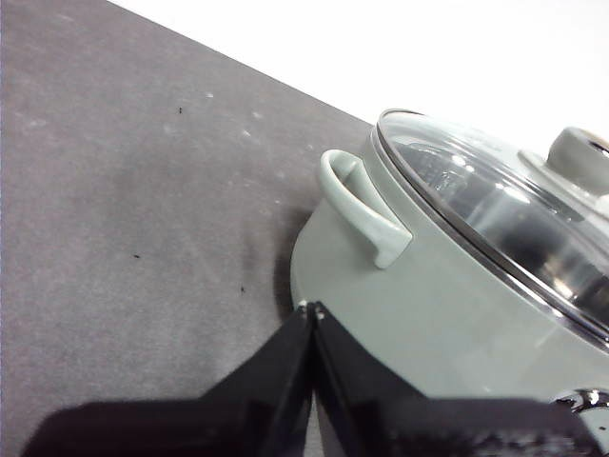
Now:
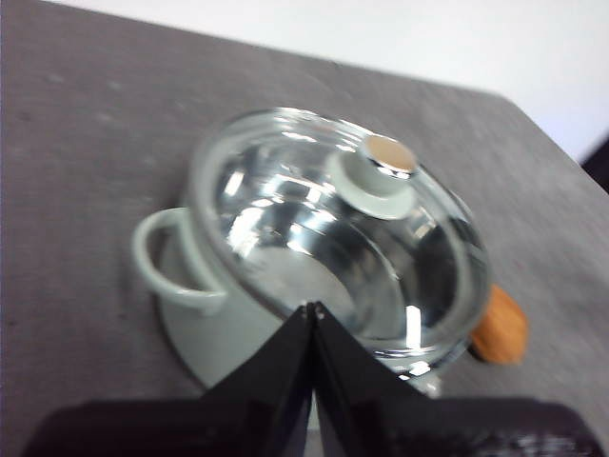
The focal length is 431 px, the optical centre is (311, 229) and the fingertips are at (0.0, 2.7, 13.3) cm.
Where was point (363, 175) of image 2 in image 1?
[574, 161]
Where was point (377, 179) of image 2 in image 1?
[595, 163]
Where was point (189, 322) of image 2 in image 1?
[349, 277]
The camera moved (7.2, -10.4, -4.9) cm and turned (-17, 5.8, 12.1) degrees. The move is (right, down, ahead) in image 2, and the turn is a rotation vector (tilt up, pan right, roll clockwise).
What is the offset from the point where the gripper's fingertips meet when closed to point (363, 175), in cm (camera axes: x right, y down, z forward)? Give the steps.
Same point in image 1: (574, 161)
Lens distortion: small
Without the rotation = (574, 161) rotated by (17, -5.8, -12.1) degrees = (509, -27)
Shift in y = -27 - 175 = -202 px
Pixels from centre = -27 - 229 = -256 px
Depth = (focal length · move down - pixels from centre · move ahead) / shift = (431 · (-10.4) - (-256) · (-4.9)) / (-202) = (-4482.4 - 1254.4) / (-202) = -5736.8 / (-202) = 28.4 cm
Right of the camera = (x - centre x) · depth / focal length = (363 - 311) · 28.4 / 431 = 3.4 cm
Down from the camera = (y - centre y) · depth / focal length = (175 - 229) · 28.4 / 431 = -3.6 cm
Offset = (right, down, depth) - fingertips = (3.4, -3.6, 28.4) - (0.0, 2.7, 13.3) = (3.4, -6.3, 15.1) cm
Would the fingertips close on that exact spot? no
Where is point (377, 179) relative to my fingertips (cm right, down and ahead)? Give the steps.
Same point in image 1: (595, 163)
Lens distortion: small
Without the rotation = (595, 163) rotated by (17, -5.8, -12.1) degrees = (530, -29)
Shift in y = -29 - 179 = -208 px
Pixels from centre = -29 - 229 = -258 px
Depth = (focal length · move down - pixels from centre · move ahead) / shift = (431 · (-10.4) - (-258) · (-4.9)) / (-208) = (-4482.4 - 1264.2) / (-208) = -5746.6 / (-208) = 27.6 cm
Right of the camera = (x - centre x) · depth / focal length = (377 - 311) · 27.6 / 431 = 4.2 cm
Down from the camera = (y - centre y) · depth / focal length = (179 - 229) · 27.6 / 431 = -3.2 cm
Offset = (right, down, depth) - fingertips = (4.2, -3.2, 27.6) - (0.0, 2.7, 13.3) = (4.2, -5.9, 14.3) cm
Would the fingertips close on that exact spot? no
